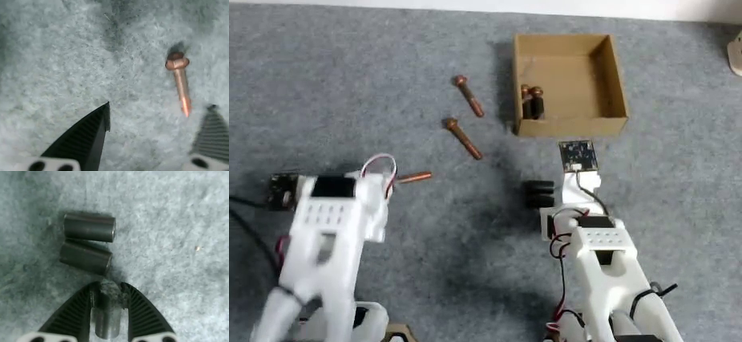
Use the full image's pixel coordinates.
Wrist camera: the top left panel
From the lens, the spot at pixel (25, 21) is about 5.1 inches away.
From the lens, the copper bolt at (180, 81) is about 6.4 inches away.
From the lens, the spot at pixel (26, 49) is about 5.4 inches away.
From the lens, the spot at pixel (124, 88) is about 6.5 inches away.
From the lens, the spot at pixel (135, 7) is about 5.4 inches away.
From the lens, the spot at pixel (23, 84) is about 5.9 inches away.
